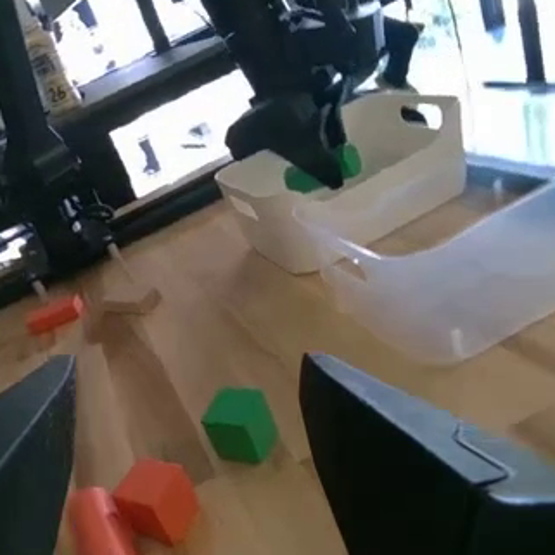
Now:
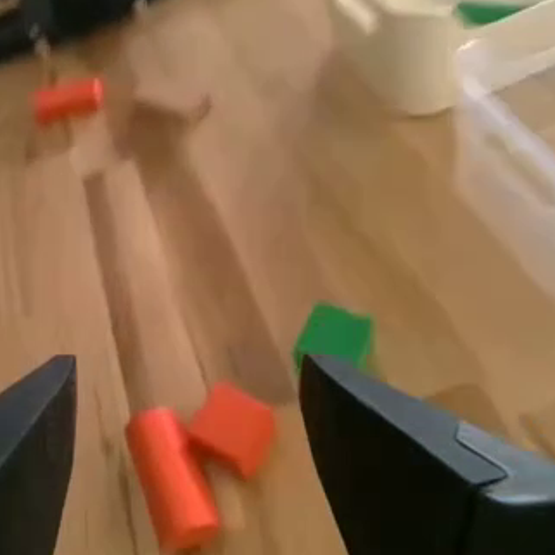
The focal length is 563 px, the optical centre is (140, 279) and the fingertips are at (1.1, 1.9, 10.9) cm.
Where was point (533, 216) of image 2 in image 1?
[363, 291]
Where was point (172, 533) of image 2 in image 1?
out of view
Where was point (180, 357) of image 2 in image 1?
[121, 456]
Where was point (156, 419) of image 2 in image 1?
[91, 495]
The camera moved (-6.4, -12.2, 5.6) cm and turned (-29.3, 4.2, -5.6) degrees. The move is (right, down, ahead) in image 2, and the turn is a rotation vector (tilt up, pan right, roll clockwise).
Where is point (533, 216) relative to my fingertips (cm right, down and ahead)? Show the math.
Match in image 1: (363, 291)
Lens distortion: small
Without the rotation = (363, 291) rotated by (29.3, -4.2, 5.6) degrees = (352, 7)
Disparity in y = 7 - 216 = -209 px
Pixels from centre = 7 - 279 = -272 px
Depth = (focal length * move down - pixels from centre * move ahead) / disparity = (563 * (-12.2) - (-272) * 5.6) / (-209) = (-6868.6 - (-1523.2)) / (-209) = -5345.4 / (-209) = 25.6 cm
Right of the camera: about 18.1 cm
Down from the camera: about -2.9 cm
Offset = (right, down, depth) - fingertips = (18.1, -2.9, 25.6) - (1.1, 1.9, 10.9) = (17.0, -4.8, 14.7) cm
If I closed now, would that point be between the fingertips? no
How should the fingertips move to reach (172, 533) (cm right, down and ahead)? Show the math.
Match in image 1: out of view, so can't triangulate
Depth: about 24.5 cm
Right of the camera = (x - centre x) * depth / focal length = (172 - 140) * 24.5 / 563 = 1.4 cm
Down from the camera = (y - centre y) * depth / focal length = (533 - 279) * 24.5 / 563 = 11.1 cm
Offset = (right, down, depth) - fingertips = (1.4, 11.1, 24.5) - (1.1, 1.9, 10.9) = (0.3, 9.2, 13.6) cm
If I closed now, would that point be between the fingertips? no
